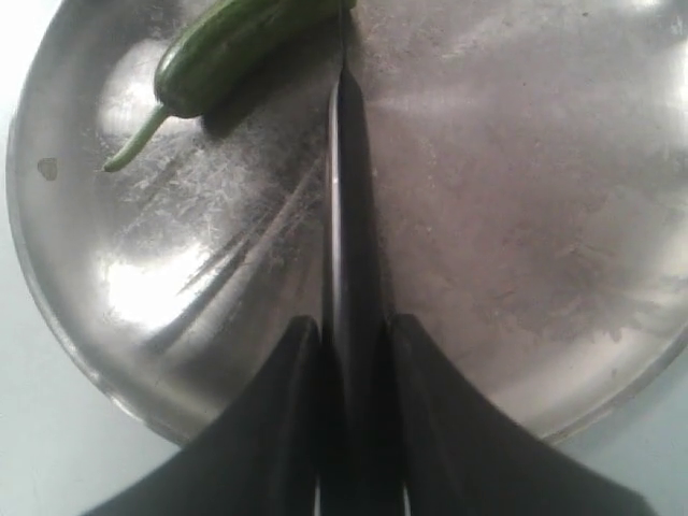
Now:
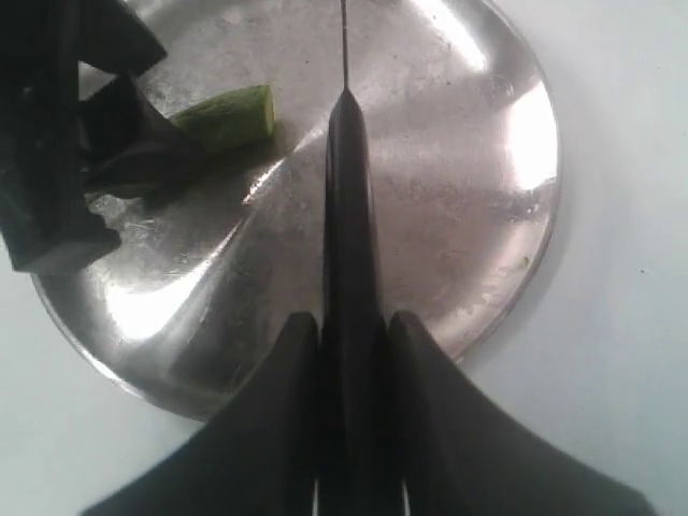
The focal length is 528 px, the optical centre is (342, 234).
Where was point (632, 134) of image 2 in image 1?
out of view
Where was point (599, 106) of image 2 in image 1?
out of view
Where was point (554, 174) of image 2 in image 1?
out of view
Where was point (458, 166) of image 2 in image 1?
[598, 128]
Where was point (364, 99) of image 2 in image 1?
[466, 30]
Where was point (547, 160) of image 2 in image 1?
out of view
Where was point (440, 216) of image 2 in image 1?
[570, 197]
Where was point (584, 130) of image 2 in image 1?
out of view
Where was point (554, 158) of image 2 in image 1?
out of view
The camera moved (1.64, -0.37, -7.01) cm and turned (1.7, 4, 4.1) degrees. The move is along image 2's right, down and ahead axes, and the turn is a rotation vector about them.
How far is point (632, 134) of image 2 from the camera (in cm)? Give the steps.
Same point in image 1: out of view, so can't triangulate
Depth ≈ 27.0 cm
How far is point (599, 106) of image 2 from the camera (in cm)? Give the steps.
Same point in image 1: out of view, so can't triangulate
Depth ≈ 27.8 cm
